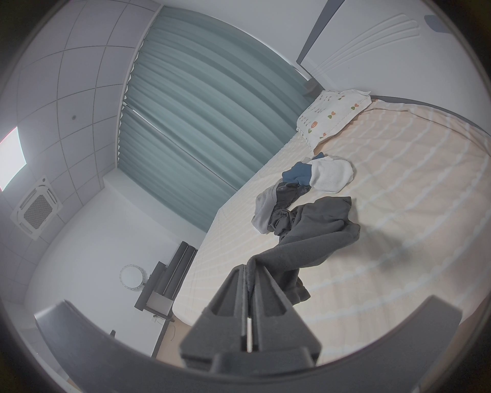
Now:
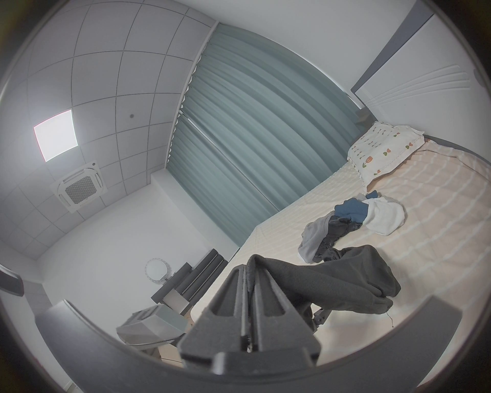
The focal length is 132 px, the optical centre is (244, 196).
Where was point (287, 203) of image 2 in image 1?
[243, 181]
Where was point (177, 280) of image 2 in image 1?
[154, 281]
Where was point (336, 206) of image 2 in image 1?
[283, 173]
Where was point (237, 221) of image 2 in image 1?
[201, 208]
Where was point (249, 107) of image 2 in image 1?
[194, 88]
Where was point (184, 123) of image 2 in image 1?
[129, 115]
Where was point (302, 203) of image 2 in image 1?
[257, 178]
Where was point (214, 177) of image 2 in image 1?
[168, 167]
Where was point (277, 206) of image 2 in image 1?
[235, 186]
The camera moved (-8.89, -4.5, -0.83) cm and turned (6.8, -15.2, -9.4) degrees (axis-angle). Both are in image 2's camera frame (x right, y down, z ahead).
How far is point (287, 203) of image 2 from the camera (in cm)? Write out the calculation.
In image 1: (243, 181)
Lens distortion: small
With the camera's turn undone = (243, 181) rotated by (-6.8, 15.2, 9.4) degrees = (280, 199)
Shift in x = 280 - 287 = -7 px, too small to triangulate
Depth ~ 193.1 cm
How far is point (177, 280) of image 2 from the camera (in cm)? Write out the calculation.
In image 1: (154, 281)
Lens distortion: too large to triangulate
Depth ~ 213.0 cm
